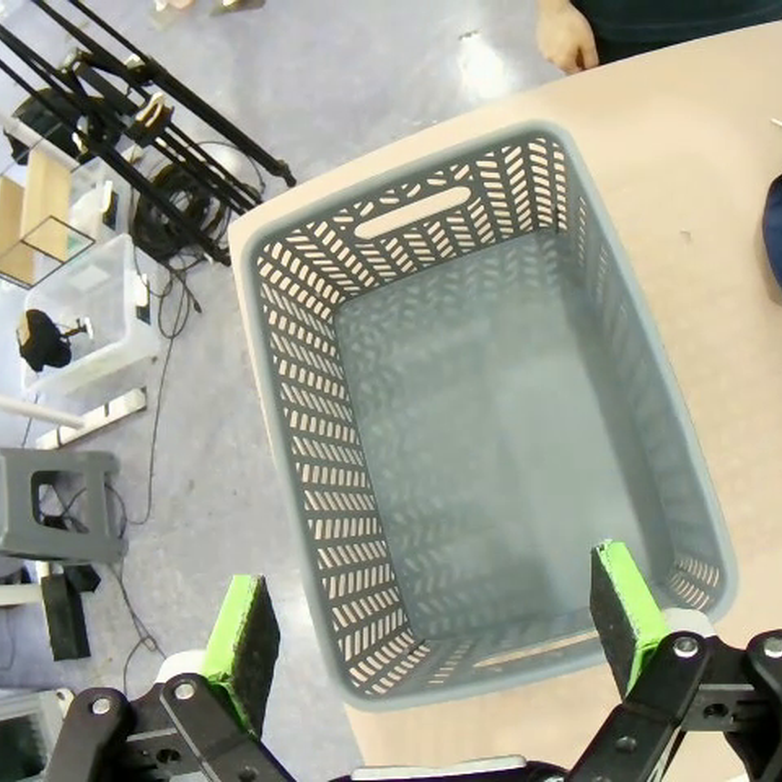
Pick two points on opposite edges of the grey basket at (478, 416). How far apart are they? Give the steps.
Actual size ≈ 21.9 cm
Edges: (287, 486), (663, 358)
Apparent size = sqrt((663 - 287)^2 + (486 - 358)^2) = 397 px
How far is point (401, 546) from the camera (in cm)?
42.7
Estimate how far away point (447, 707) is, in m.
0.404
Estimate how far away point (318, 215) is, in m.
0.366
